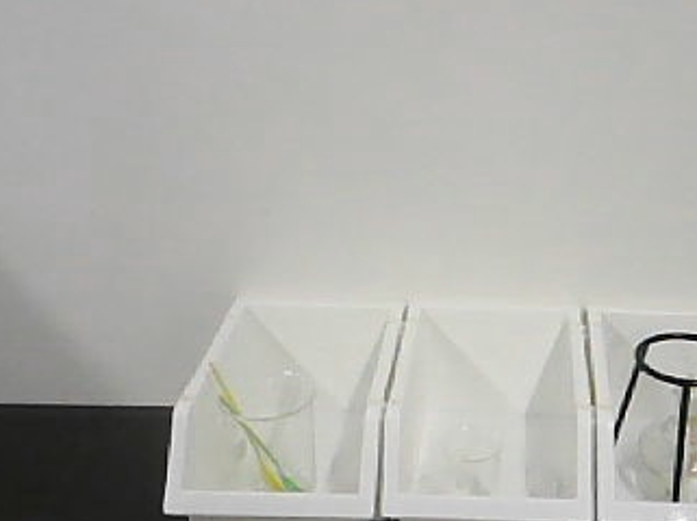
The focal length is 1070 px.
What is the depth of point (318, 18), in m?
0.861
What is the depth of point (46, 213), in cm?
94.7
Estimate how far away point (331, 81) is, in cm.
88.3
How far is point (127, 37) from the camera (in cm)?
87.8
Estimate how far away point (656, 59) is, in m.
0.864
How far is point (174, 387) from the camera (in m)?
1.007
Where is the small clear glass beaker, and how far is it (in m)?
(472, 452), 0.926 m
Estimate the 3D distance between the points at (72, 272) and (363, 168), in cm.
28.8
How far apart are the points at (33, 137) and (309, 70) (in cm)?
25.1
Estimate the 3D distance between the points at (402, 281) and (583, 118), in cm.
21.6
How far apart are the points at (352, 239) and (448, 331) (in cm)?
11.8
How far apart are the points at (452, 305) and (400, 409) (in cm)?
17.5
